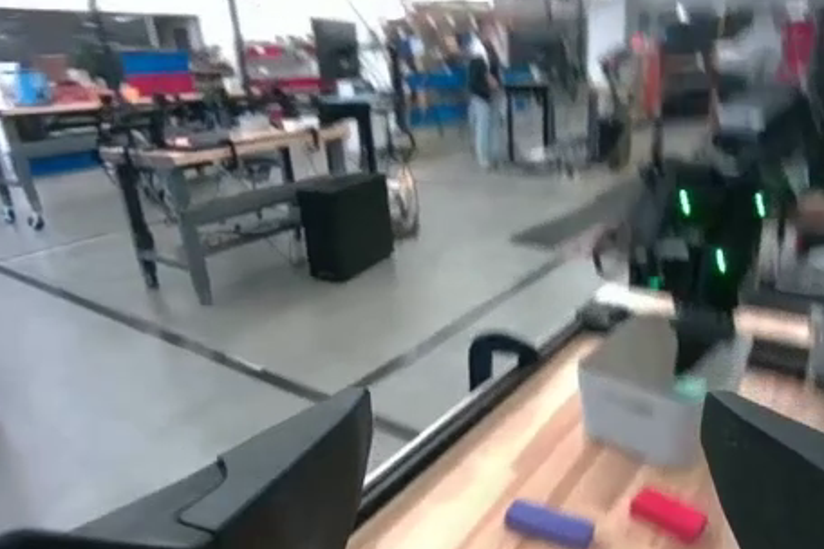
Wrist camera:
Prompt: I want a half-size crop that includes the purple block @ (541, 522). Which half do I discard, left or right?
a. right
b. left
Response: b

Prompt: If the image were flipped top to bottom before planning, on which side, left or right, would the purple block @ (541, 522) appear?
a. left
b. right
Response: b

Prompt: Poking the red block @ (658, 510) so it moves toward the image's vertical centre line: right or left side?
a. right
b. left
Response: a

